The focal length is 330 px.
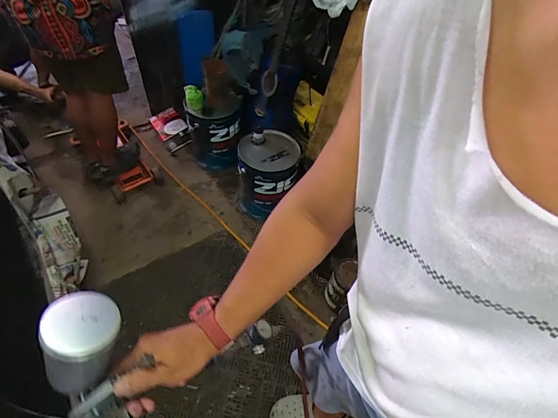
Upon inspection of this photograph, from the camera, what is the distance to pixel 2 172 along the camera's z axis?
1.037m

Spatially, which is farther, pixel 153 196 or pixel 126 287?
pixel 153 196

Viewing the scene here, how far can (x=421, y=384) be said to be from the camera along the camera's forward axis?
0.325 metres

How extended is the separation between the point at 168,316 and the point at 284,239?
1.153 metres

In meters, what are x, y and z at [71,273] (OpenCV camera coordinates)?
(-0.743, 0.230, 1.191)

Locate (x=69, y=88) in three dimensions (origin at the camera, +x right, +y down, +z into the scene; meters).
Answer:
(-0.901, -0.520, 1.435)

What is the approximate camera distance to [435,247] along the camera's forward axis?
25.8 cm

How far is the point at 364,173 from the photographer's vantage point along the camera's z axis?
0.313m

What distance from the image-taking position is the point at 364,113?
28.2 centimetres

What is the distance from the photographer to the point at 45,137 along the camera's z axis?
6.318 ft

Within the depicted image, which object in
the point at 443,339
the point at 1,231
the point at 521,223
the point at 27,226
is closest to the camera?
the point at 521,223

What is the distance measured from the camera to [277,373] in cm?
130.6

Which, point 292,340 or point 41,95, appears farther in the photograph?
point 41,95

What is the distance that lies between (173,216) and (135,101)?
0.845 meters

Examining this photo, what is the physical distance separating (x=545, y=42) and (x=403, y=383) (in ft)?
1.047

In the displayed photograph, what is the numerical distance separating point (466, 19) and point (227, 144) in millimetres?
1672

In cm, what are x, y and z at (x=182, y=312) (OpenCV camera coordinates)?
(-41.2, 44.2, 142.1)

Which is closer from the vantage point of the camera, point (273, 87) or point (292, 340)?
point (292, 340)

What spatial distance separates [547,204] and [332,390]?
2.036 ft

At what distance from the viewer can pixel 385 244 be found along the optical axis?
0.317 metres

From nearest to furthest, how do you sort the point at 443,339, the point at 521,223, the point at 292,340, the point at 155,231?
1. the point at 521,223
2. the point at 443,339
3. the point at 292,340
4. the point at 155,231

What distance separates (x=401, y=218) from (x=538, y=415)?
170mm

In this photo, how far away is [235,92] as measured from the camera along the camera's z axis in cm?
171.4
